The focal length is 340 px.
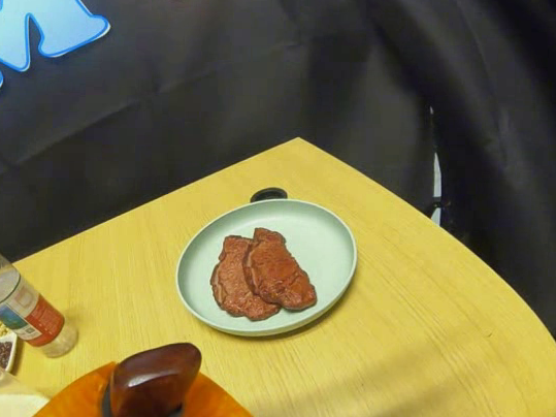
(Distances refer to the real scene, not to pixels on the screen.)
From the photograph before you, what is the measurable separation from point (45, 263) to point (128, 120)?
331 millimetres

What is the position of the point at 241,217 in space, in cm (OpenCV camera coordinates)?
(-4.6, 1.3, 42.0)

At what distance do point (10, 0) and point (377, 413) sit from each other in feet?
2.711

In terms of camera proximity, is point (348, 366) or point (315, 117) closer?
point (348, 366)

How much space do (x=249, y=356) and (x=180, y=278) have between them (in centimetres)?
12.7

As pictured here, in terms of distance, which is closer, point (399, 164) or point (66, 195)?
point (66, 195)

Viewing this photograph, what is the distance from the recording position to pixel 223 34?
0.549 meters

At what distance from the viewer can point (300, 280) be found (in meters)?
0.323

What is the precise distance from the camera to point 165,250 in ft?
1.399

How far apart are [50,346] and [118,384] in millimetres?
300

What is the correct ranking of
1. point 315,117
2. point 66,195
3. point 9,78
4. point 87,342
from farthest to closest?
1. point 315,117
2. point 66,195
3. point 9,78
4. point 87,342

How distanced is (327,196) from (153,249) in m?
0.256

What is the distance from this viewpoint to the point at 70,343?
296mm

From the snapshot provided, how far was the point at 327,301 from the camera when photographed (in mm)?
291

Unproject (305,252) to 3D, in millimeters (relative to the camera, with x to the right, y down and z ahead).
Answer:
(33, 54, 371)

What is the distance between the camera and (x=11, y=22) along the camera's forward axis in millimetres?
366

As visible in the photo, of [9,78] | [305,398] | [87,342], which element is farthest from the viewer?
[9,78]

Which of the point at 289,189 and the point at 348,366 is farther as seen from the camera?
the point at 289,189

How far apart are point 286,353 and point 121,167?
0.484m

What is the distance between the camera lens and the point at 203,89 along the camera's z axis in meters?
0.575

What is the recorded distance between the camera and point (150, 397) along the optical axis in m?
0.081

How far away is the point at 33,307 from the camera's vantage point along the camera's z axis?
0.255m

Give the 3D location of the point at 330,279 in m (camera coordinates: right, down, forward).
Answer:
(0.058, 0.078, 0.334)
